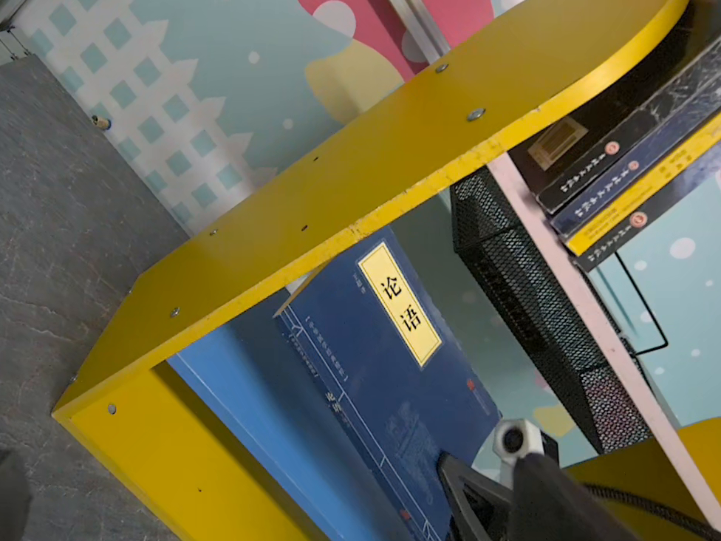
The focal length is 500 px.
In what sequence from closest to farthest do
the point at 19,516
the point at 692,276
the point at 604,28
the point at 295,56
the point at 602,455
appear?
the point at 19,516 → the point at 604,28 → the point at 295,56 → the point at 602,455 → the point at 692,276

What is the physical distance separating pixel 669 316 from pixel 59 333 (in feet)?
2.758

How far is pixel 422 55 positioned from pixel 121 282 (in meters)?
0.460

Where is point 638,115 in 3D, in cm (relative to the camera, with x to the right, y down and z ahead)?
(13.7, -7.6, 27.6)

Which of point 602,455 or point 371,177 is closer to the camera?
point 371,177

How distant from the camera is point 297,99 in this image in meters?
0.654

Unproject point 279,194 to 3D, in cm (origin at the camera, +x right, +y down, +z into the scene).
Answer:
(-7.7, -6.8, 45.2)

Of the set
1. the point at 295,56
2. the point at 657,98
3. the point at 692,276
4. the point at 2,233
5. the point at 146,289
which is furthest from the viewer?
the point at 692,276

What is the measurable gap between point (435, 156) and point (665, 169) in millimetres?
116

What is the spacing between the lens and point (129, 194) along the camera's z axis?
61.5cm

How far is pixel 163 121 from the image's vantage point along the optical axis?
655 mm

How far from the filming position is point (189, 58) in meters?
0.614

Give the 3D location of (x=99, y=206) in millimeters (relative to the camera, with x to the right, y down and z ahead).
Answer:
(-321, -72, 556)

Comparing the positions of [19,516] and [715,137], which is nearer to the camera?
[19,516]

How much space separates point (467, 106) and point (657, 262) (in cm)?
58.8

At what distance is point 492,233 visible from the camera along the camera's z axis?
1.870ft

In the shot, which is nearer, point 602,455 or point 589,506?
point 589,506

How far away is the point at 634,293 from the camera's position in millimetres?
798

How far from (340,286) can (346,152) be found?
112 millimetres

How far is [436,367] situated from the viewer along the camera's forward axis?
43.1 cm

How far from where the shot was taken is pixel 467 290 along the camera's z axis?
32.36 inches

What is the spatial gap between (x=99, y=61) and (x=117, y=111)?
0.223ft

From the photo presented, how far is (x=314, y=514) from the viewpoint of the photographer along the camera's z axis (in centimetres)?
45.2
